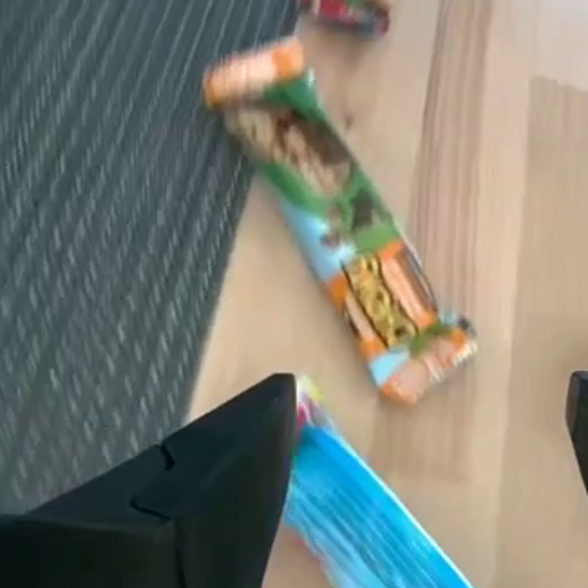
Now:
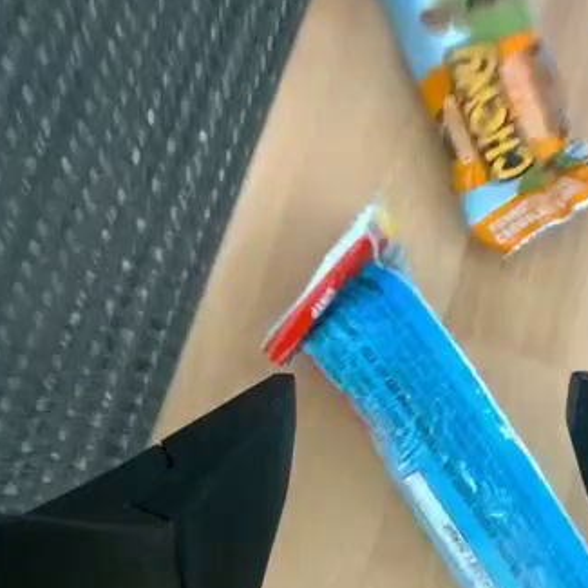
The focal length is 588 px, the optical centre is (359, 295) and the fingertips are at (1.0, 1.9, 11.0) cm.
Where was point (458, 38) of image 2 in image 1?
[348, 253]
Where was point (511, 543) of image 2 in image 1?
out of view
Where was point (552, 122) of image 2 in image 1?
[426, 302]
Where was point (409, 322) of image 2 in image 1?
[342, 468]
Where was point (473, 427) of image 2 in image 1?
[402, 545]
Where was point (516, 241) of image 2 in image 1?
[415, 392]
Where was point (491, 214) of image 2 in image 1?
[392, 375]
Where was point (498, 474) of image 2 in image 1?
[427, 581]
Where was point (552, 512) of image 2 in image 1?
out of view
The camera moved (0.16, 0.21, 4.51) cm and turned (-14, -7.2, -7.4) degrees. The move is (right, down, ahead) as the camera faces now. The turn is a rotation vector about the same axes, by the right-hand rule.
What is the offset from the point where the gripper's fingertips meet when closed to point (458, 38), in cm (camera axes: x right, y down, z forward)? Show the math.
Same point in image 1: (348, 253)
Lens distortion: small
With the camera's turn undone = (348, 253) rotated by (14, 7.2, 7.4) degrees = (439, 106)
Disparity in y = 106 - 38 = 68 px
Pixels from centre = 106 - 295 = -189 px
Depth = (focal length * move down - pixels from centre * move ahead) / disparity = (588 * 0.21 - (-189) * 4.51) / 68 = (123.48 - (-852.39)) / 68 = 975.87 / 68 = 14.4 cm
Right of the camera = (x - centre x) * depth / focal length = (458 - 359) * 14.4 / 588 = 2.4 cm
Down from the camera = (y - centre y) * depth / focal length = (38 - 295) * 14.4 / 588 = -6.3 cm
From the fingertips = (right, down, depth) - fingertips = (2.4, -6.3, 14.4) - (1.0, 1.9, 11.0) = (1.4, -8.2, 3.4) cm
Between the fingers? no
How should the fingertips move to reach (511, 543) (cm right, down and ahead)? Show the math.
Same point in image 1: out of view, so can't triangulate
Depth: about 13.0 cm
Right of the camera = (x - centre x) * depth / focal length = (511 - 359) * 13.0 / 588 = 3.4 cm
Down from the camera = (y - centre y) * depth / focal length = (543 - 295) * 13.0 / 588 = 5.5 cm
From the fingertips = (right, down, depth) - fingertips = (3.4, 5.5, 13.0) - (1.0, 1.9, 11.0) = (2.4, 3.6, 2.0) cm
Between the fingers? no
